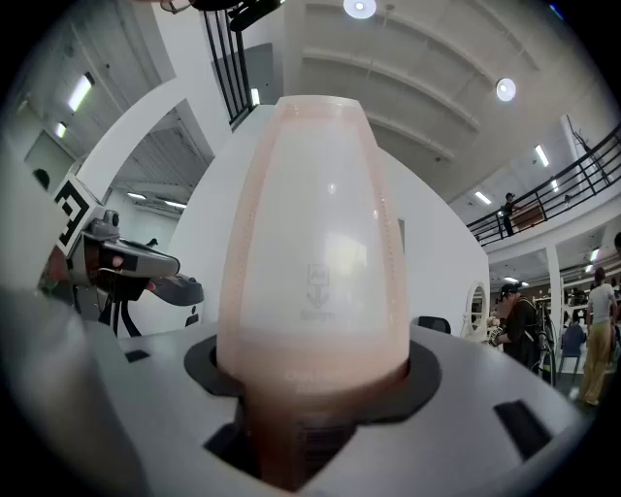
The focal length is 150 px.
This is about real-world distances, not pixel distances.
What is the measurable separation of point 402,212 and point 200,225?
1.933 meters

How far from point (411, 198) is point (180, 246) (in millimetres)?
2366

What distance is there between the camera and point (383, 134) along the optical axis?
10.652 feet

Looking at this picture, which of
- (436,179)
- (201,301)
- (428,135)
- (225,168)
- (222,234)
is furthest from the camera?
(436,179)

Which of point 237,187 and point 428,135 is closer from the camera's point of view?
point 237,187

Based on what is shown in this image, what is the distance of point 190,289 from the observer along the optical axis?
2.195ft

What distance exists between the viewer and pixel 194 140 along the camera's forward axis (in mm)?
1136

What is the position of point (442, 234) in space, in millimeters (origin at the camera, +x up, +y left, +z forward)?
(139, -1511, 1364)

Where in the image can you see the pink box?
(315, 253)

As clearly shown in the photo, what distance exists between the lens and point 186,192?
1.836 meters

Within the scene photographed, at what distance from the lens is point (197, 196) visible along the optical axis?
3.861 ft

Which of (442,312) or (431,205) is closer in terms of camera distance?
(442,312)

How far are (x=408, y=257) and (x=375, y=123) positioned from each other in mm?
4019

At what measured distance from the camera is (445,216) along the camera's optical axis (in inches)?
56.72

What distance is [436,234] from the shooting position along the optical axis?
134.9 centimetres

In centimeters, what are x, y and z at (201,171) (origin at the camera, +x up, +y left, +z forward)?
(98.2, 144.7, 152.7)

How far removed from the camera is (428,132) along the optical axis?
2.695m

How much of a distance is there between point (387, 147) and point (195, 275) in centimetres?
472.4
